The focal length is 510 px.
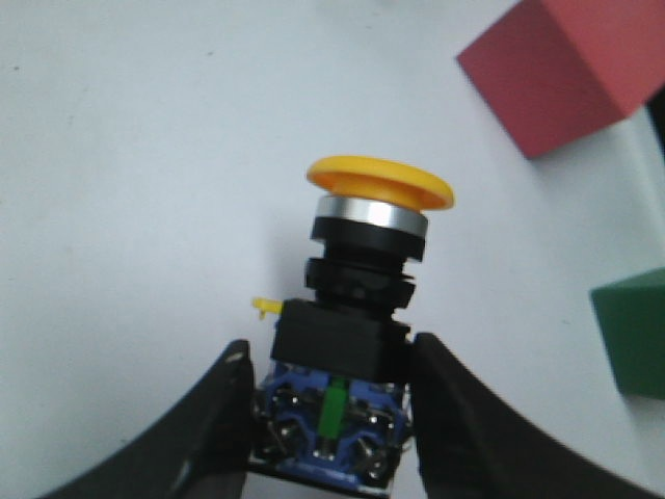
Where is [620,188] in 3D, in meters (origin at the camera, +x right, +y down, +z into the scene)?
(0.154, -0.026, 0.273)

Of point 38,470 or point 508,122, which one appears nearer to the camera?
point 38,470

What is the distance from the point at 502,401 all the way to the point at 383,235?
0.04m

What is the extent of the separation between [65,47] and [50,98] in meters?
0.02

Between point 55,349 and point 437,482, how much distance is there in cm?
14.3

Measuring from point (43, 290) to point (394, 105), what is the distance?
0.16 meters

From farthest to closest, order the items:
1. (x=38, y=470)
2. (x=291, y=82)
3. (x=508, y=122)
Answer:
(x=508, y=122), (x=291, y=82), (x=38, y=470)

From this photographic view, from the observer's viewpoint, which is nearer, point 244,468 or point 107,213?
point 244,468

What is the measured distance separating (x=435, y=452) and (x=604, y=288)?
190 mm

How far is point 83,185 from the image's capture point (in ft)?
0.62

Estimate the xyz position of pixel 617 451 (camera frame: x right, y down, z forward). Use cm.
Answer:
(14.0, 10.4, 25.0)

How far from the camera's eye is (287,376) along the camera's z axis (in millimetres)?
111

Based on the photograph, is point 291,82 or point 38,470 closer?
point 38,470

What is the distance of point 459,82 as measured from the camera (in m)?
0.25

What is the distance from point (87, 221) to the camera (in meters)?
0.19

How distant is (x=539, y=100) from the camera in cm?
22.5

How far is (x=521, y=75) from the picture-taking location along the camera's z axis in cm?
22.5

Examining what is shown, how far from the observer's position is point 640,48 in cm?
20.9

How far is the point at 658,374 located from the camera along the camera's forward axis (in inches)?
8.98

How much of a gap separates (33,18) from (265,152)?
9.8 centimetres

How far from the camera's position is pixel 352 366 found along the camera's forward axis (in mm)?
108

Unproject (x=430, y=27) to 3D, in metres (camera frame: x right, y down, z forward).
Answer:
(0.049, -0.102, 0.249)

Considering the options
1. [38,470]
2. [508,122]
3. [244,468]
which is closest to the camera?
[244,468]
